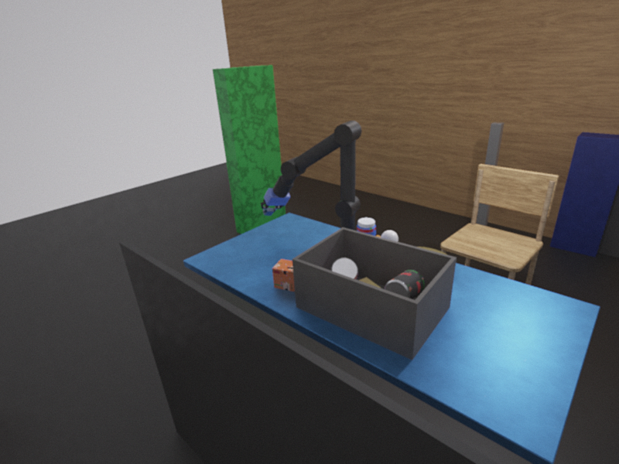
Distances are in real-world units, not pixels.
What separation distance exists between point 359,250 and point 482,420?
59.8 centimetres

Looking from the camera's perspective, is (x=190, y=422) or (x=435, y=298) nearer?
(x=435, y=298)

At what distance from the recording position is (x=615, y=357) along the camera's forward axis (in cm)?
191.8

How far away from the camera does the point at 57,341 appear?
2265mm

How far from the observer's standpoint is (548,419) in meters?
0.755

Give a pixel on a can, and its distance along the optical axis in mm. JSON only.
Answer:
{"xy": [407, 284], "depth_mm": 974}

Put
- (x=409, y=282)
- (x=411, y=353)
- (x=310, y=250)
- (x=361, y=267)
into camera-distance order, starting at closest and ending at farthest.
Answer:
(x=411, y=353) → (x=409, y=282) → (x=310, y=250) → (x=361, y=267)

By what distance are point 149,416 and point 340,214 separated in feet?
4.341

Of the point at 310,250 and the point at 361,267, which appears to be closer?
the point at 310,250

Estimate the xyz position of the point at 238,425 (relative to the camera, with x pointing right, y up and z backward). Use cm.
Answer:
(-21.2, -58.0, -110.9)

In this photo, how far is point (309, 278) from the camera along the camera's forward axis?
3.452ft

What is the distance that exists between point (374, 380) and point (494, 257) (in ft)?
2.996

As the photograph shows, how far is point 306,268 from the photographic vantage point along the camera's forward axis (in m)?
1.045

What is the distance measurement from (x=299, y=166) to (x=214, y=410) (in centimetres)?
89.3

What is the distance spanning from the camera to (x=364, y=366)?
939mm

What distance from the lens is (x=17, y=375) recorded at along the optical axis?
2026 mm

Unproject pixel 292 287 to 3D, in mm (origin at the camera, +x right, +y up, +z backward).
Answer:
(-57, -181, -1211)

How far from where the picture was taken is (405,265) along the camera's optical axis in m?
1.133
